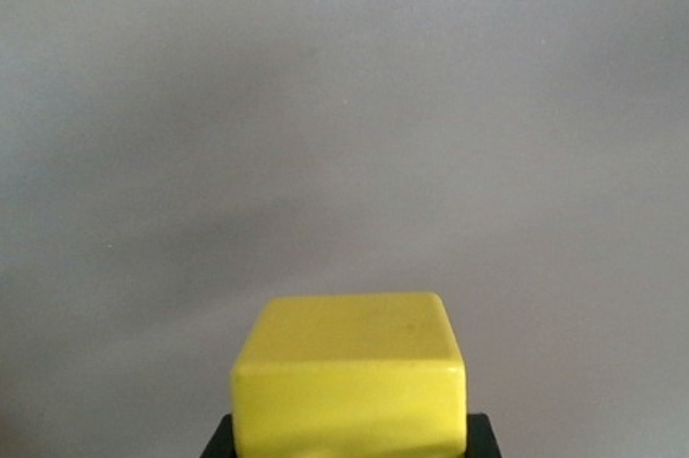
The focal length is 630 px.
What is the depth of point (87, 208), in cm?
39.1
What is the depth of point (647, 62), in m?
0.397
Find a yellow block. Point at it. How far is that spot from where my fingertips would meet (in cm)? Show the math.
Where the fingertips would meet: at (356, 442), depth: about 16.4 cm
Yellow block: at (349, 383), depth: about 13.2 cm
Ahead = object depth - fingertip depth = 13.2 - 16.4 = -3.2 cm
Right of the fingertips: about 0.1 cm
Down from the fingertips: about -2.4 cm
Distance = sqrt(ahead^2 + right^2 + down^2) = sqrt((-3.2)^2 + 0.1^2 + (-2.4)^2) = 4.0 cm
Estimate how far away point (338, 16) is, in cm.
36.1
